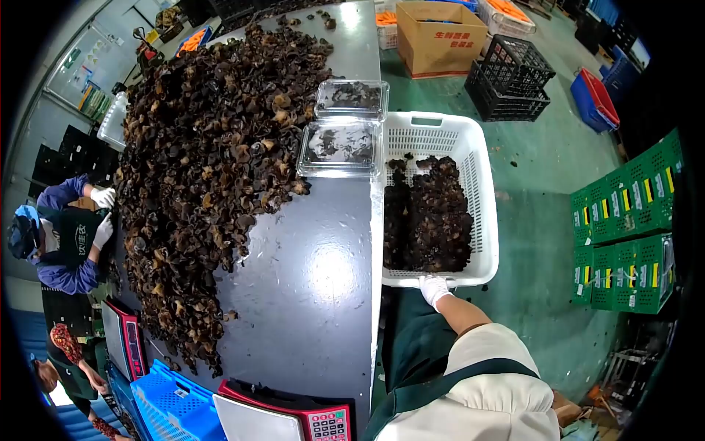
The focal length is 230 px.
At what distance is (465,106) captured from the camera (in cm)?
120.7

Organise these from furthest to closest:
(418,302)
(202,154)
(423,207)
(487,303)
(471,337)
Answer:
(487,303)
(423,207)
(418,302)
(202,154)
(471,337)

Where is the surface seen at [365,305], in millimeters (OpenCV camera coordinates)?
(41, 159, 419)

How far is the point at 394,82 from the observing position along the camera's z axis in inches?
53.30

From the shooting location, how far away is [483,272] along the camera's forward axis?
0.634 meters

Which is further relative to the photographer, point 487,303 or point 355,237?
point 487,303

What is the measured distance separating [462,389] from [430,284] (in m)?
0.447

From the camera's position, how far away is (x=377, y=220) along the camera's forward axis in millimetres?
450

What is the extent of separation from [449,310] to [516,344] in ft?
0.727

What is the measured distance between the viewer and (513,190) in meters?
1.089

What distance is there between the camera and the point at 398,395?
192mm

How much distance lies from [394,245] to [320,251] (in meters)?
0.482

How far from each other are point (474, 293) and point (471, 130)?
2.783ft

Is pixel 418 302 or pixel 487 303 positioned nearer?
pixel 418 302

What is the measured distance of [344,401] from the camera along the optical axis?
0.378 meters

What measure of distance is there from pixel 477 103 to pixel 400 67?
2.015 ft

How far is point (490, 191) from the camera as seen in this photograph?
632 mm

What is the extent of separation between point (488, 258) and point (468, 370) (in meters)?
0.569

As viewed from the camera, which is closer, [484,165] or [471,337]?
[471,337]

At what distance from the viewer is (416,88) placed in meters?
1.298

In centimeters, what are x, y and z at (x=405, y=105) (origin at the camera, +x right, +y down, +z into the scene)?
(40.9, -79.1, 132.0)

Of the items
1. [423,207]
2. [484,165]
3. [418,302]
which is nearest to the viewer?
[418,302]

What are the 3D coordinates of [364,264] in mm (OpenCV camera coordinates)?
(39, 80, 434)
